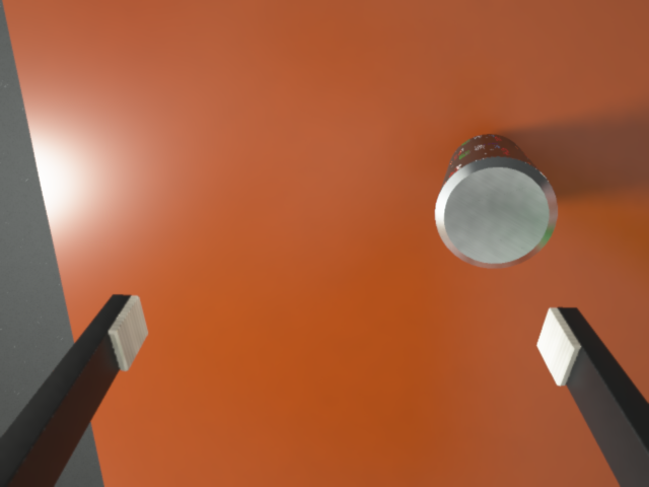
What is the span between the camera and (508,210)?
0.21 meters

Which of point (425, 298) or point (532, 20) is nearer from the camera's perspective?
point (532, 20)

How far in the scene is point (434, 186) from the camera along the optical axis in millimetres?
344

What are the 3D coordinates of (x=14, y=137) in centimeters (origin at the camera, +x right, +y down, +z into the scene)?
(-103.6, -35.4, 153.4)

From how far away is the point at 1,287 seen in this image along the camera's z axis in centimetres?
177.4

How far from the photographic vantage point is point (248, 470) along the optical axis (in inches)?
19.28

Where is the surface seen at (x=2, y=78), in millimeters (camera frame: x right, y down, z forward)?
(-1036, -530, 1476)

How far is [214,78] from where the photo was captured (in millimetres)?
370

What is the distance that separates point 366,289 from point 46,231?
5.253 ft

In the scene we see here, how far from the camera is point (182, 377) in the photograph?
0.48 metres

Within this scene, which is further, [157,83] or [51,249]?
[51,249]

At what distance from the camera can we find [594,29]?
287mm

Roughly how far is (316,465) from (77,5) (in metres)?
0.47

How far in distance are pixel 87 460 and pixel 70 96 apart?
2.00m

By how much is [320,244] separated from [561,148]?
0.627ft

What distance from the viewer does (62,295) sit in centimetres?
169.0

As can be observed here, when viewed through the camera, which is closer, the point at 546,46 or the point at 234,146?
the point at 546,46

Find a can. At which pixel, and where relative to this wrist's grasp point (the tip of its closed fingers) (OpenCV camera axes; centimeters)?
(495,204), offset (7.3, -3.7, 8.8)
